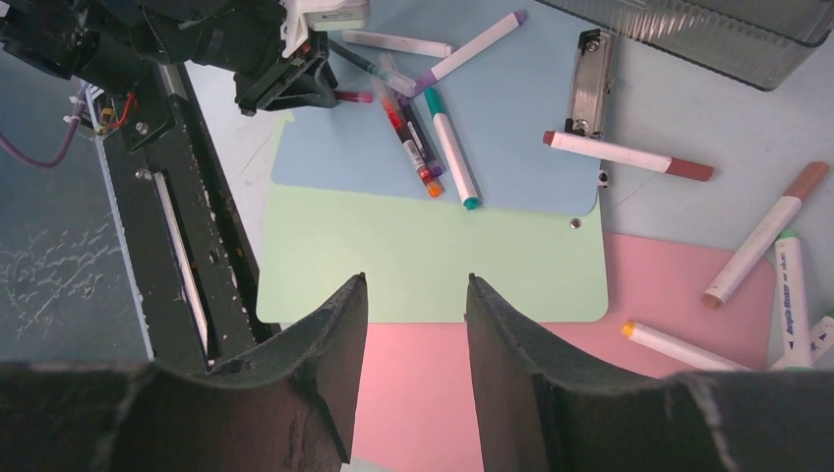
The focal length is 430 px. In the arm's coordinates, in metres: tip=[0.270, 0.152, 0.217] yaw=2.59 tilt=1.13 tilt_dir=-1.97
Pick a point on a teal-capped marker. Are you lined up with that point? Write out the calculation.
Teal-capped marker: pixel (467, 192)
Going straight down, the gripper lands at: (494, 309)
Error right in the picture ≈ -0.016 m
Error up in the picture ≈ 0.092 m
Picture right, in the arm's axes = (cos(yaw), sin(yaw)) = (cos(2.59), sin(2.59)) = (-0.852, 0.524)
Picture up, in the arm's axes = (-sin(yaw), cos(yaw)) = (-0.524, -0.852)
Move = error right · picture right + error up · picture up = -0.016 · (-0.852, 0.524) + 0.092 · (-0.524, -0.852) = (-0.035, -0.087) m
Goal = tip + move = (0.270, 0.152) + (-0.035, -0.087) = (0.235, 0.065) m
Length of the move = √((-0.035)² + (-0.087)²) = 0.094 m
Lined up (within 0.02 m)? 0.094 ≥ 0.02, so no
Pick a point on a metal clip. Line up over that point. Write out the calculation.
Metal clip: pixel (592, 69)
Going straight down, the gripper lands at: (494, 309)
Error right in the picture ≈ 0.087 m
Error up in the picture ≈ 0.189 m
Picture right, in the arm's axes = (cos(yaw), sin(yaw)) = (cos(2.59), sin(2.59)) = (-0.852, 0.524)
Picture up, in the arm's axes = (-sin(yaw), cos(yaw)) = (-0.524, -0.852)
Move = error right · picture right + error up · picture up = 0.087 · (-0.852, 0.524) + 0.189 · (-0.524, -0.852) = (-0.173, -0.115) m
Goal = tip + move = (0.270, 0.152) + (-0.173, -0.115) = (0.097, 0.037) m
Length of the move = √((-0.173)² + (-0.115)²) = 0.208 m
Lined up already (within 0.02 m)? 0.208 ≥ 0.02, so no
